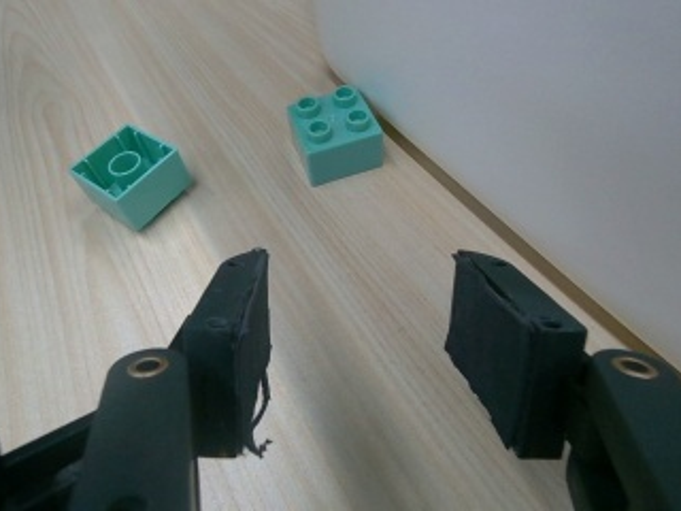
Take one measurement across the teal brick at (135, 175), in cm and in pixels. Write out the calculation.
Physical size ≈ 3.7 cm
Opposite edges: (105, 141), (164, 208)
Apparent size = sqrt((164 - 105)^2 + (208 - 141)^2) = 89 px
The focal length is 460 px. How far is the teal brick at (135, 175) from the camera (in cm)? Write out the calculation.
Depth = focal length * physical size / apparent size = 460 * 3.7 / 89 = 19.1 cm
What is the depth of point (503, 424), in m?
0.078
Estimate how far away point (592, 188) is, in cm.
11.8
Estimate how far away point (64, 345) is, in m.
0.162
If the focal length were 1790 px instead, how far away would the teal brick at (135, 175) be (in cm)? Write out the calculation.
Depth = focal length * physical size / apparent size = 1790 * 3.7 / 89 = 74.4 cm
